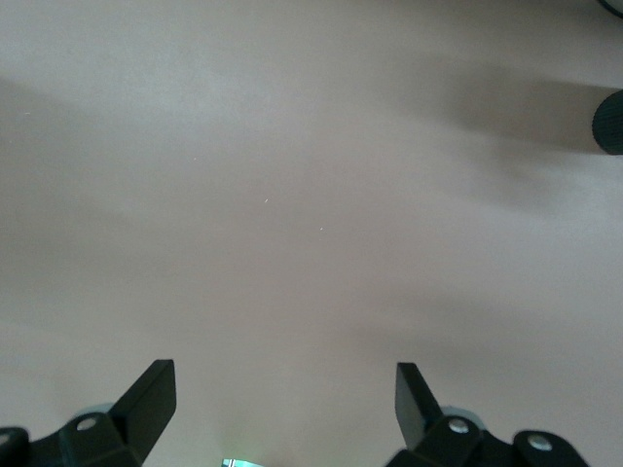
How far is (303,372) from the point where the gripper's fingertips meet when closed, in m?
0.521

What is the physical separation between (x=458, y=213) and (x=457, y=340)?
0.213 meters

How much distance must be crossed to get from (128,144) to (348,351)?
49.9 centimetres

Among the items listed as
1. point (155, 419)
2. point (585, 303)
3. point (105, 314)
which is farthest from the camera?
point (105, 314)

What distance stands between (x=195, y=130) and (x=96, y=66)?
18.2cm

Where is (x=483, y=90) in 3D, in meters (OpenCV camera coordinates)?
(0.255, -0.217, 0.563)

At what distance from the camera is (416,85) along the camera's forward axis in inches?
22.31

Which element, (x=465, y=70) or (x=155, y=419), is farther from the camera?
(x=465, y=70)

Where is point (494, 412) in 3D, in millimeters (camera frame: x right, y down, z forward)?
(314, 307, 647)

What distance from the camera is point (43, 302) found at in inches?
25.81

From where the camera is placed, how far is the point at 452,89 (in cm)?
56.5

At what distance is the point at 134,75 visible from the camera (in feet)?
1.918

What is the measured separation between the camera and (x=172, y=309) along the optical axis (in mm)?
646

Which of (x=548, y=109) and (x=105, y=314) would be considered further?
(x=105, y=314)

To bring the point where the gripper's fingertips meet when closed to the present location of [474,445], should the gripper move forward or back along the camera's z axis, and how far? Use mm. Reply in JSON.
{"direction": "back", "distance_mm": 66}

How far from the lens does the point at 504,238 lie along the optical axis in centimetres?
59.8

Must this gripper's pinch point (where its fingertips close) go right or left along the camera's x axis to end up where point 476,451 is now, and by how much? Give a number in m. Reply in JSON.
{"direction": "right", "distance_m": 0.053}

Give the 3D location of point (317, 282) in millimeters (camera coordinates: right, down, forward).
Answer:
(6, 79, 625)

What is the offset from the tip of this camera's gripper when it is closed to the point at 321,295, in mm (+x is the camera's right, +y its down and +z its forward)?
(24, 41, 465)

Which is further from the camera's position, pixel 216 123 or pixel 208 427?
pixel 208 427

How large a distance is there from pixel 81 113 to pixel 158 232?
0.223 metres

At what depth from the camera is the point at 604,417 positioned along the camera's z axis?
0.640m

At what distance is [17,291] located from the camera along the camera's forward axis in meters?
0.655

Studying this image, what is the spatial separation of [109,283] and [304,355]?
35.7 cm

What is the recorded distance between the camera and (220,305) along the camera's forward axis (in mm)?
640

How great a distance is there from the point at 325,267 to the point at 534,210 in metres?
0.342

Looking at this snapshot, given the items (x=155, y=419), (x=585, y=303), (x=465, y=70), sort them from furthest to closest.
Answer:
(x=585, y=303)
(x=465, y=70)
(x=155, y=419)
